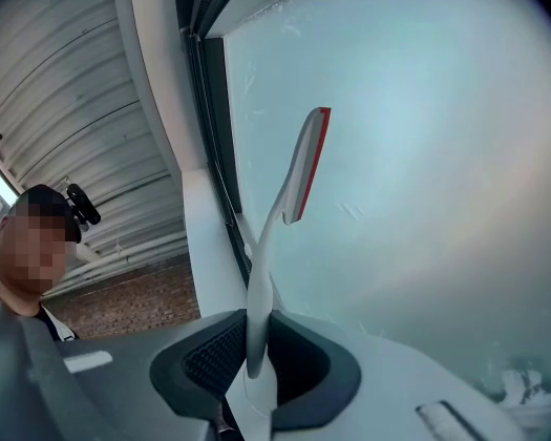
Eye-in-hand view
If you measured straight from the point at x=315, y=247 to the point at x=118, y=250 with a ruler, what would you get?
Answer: Somewhere around 221.7cm.
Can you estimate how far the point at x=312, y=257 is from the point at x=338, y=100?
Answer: About 21.8cm, straight-line.
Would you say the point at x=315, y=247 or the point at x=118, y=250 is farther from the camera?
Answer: The point at x=118, y=250 is farther.
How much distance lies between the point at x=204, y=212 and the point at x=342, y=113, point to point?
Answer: That's roughly 98.0cm.
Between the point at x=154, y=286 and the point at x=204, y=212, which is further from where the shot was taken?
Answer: Looks like the point at x=154, y=286.
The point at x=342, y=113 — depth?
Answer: Somewhere near 11.9cm.
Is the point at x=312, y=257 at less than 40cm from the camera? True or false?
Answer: true
